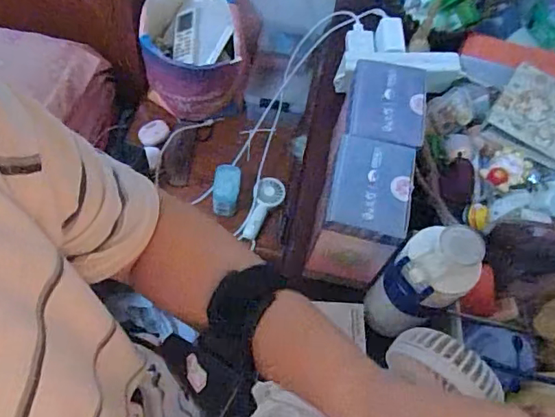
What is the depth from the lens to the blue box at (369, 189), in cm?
55.1
